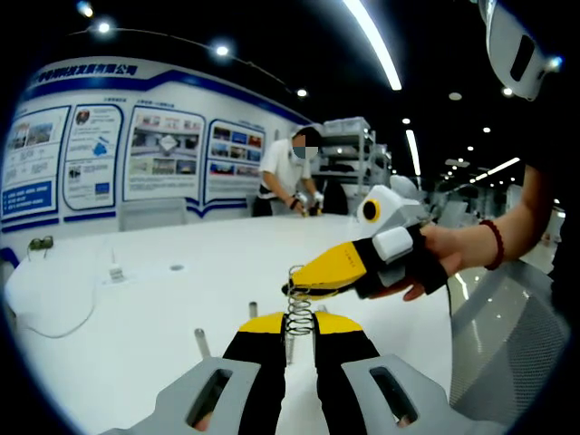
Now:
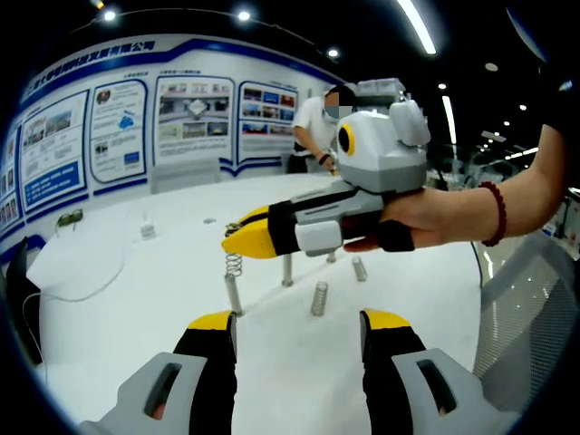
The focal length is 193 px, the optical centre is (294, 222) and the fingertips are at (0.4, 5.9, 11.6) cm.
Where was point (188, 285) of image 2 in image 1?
[160, 335]
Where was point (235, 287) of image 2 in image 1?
[205, 342]
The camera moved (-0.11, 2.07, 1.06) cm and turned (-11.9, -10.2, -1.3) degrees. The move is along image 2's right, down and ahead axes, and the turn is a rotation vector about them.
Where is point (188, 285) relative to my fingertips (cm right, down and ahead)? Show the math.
Same point in image 1: (160, 335)
Lens distortion: too large to triangulate
Depth ~ 24.4 cm
Right of the camera ~ -15.7 cm
Down from the camera ~ 9.3 cm
Offset = (right, down, depth) - fingertips = (-15.7, 9.3, 24.4) - (0.4, 5.9, 11.6) = (-16.1, 3.4, 12.8) cm
Between the fingers? no
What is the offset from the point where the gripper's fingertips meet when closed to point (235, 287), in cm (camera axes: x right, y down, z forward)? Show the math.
Same point in image 1: (205, 342)
Lens distortion: too large to triangulate
Depth ~ 18.7 cm
Right of the camera ~ -6.2 cm
Down from the camera ~ 6.8 cm
Offset = (right, down, depth) - fingertips = (-6.2, 6.8, 18.7) - (0.4, 5.9, 11.6) = (-6.6, 0.9, 7.1) cm
Between the fingers? no
